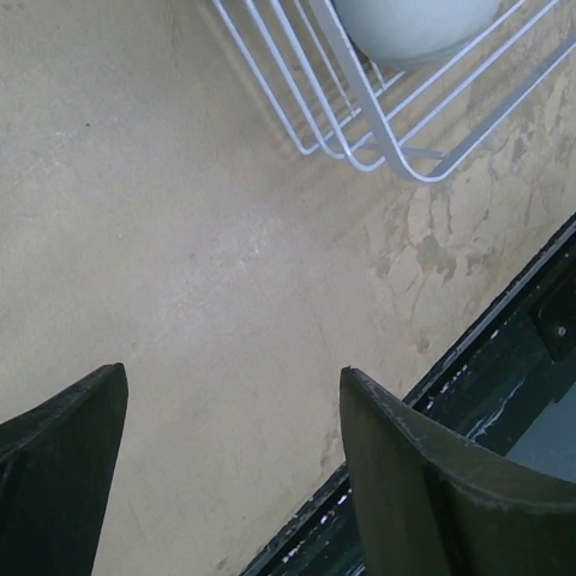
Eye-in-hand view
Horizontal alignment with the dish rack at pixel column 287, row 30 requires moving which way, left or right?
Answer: right
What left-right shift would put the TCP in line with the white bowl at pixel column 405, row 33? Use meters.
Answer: right by 0.088 meters
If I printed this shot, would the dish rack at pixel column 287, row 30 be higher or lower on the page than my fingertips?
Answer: higher
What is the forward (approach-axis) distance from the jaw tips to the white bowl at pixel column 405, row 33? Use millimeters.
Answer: about 214 millimeters
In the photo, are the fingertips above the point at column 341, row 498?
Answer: yes
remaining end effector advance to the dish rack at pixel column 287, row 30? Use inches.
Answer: about 9.2 inches
